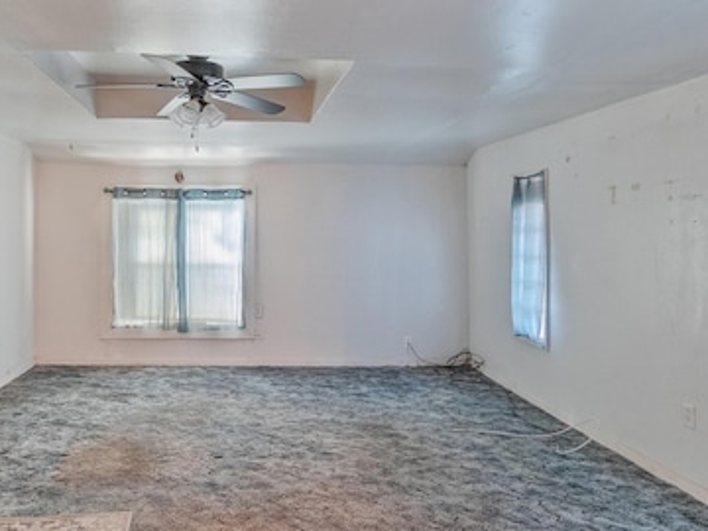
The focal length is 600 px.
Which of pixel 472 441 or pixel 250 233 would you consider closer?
pixel 472 441

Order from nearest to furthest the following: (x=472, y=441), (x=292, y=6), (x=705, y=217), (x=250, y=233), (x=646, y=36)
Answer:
1. (x=292, y=6)
2. (x=646, y=36)
3. (x=705, y=217)
4. (x=472, y=441)
5. (x=250, y=233)

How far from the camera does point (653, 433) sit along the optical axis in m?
3.75

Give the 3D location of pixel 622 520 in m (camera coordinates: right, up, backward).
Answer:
(1.21, -1.17, -3.15)

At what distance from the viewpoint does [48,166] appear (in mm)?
5639

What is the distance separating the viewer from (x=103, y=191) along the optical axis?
18.9 feet

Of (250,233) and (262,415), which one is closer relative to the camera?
(262,415)

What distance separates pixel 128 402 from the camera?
4.65 meters

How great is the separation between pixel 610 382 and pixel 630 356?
264mm

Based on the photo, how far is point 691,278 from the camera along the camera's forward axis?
11.3 ft

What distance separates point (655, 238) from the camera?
369cm

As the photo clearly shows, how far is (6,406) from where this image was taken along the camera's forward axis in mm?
4319

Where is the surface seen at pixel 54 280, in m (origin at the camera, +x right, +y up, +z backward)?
(-3.09, -0.16, -5.74)

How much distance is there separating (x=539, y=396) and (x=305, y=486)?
2410mm

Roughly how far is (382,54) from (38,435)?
3238mm

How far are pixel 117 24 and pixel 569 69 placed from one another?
2.11 meters

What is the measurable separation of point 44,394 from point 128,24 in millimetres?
3750

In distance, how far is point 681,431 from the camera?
3.55 m

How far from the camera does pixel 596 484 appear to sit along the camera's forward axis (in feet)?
11.7

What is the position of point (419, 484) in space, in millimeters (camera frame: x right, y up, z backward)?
(321, -1161, -3406)

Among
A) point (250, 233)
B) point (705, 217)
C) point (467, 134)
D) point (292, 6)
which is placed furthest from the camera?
point (250, 233)

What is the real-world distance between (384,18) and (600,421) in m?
3.14

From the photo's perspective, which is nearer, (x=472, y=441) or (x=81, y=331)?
(x=472, y=441)
